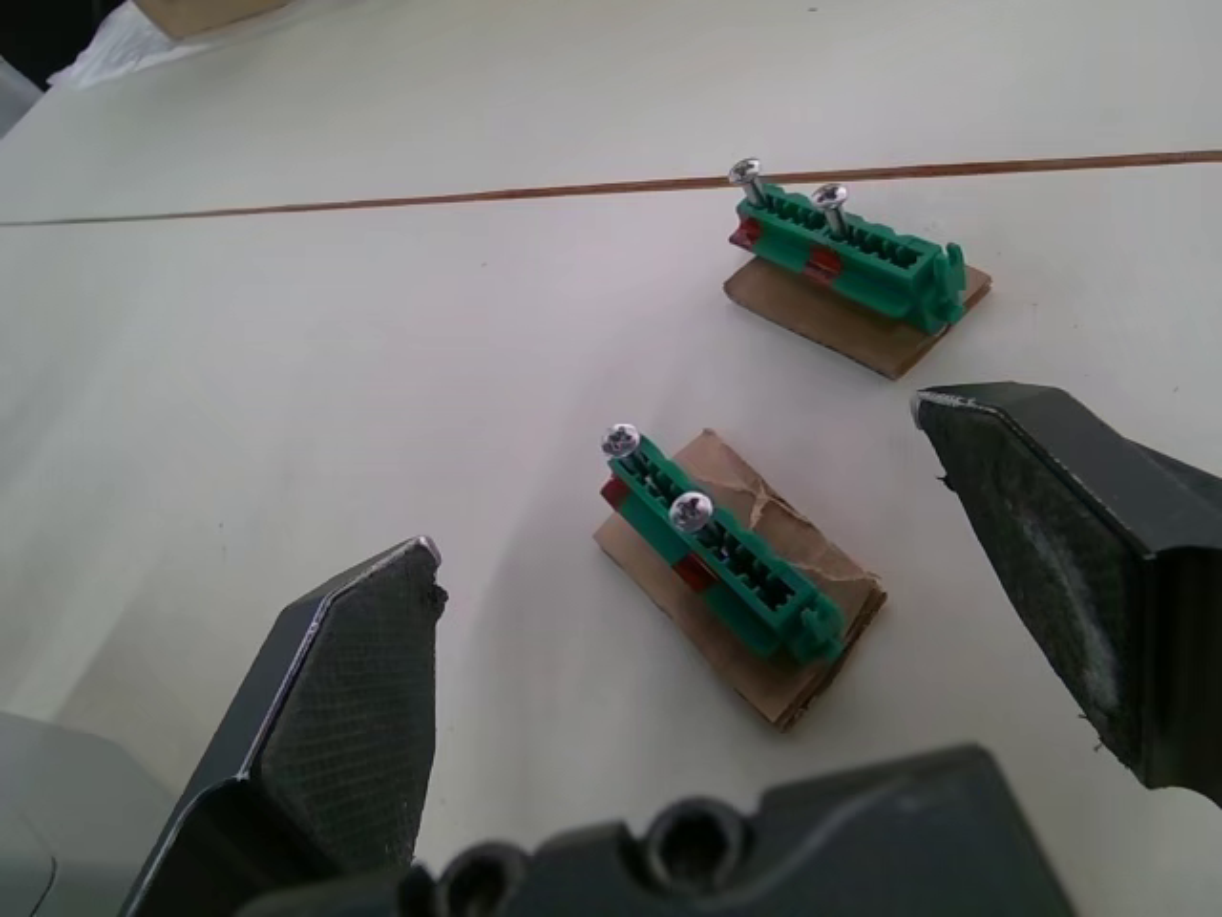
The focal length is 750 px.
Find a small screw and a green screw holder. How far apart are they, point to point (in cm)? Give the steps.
Small screw: pixel (690, 514), depth ≈ 11.5 cm
Green screw holder: pixel (753, 591), depth ≈ 11.1 cm
Offset across the image ≈ 1.4 cm
Depth offset = 11.5 - 11.1 = 0.4 cm
Straight-line distance = sqrt(offset across the image^2 + depth offset^2) = sqrt(1.4^2 + 0.4^2) = 1.5 cm
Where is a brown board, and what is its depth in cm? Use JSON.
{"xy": [778, 686], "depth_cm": 11.6}
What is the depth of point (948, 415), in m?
0.09
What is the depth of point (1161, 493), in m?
0.06
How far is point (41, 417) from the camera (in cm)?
28.9
